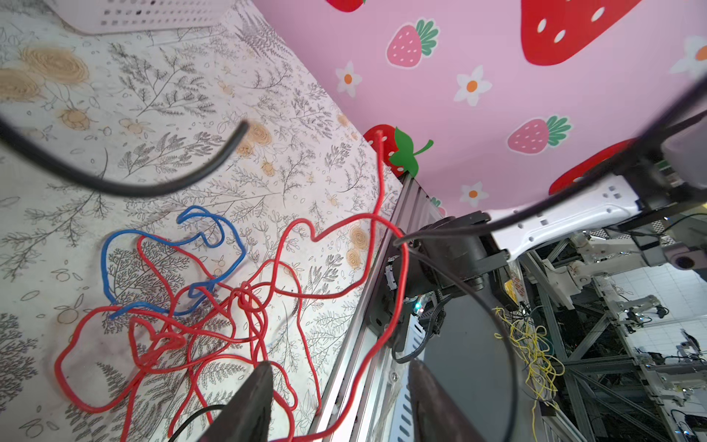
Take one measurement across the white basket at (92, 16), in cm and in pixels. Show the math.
Real span ≈ 17.9 cm
Edges: (60, 16), (221, 16)
Span in pixels = 221 - 60 = 161 px
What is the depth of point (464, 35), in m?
0.43
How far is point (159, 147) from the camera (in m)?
0.24
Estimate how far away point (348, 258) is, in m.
0.35
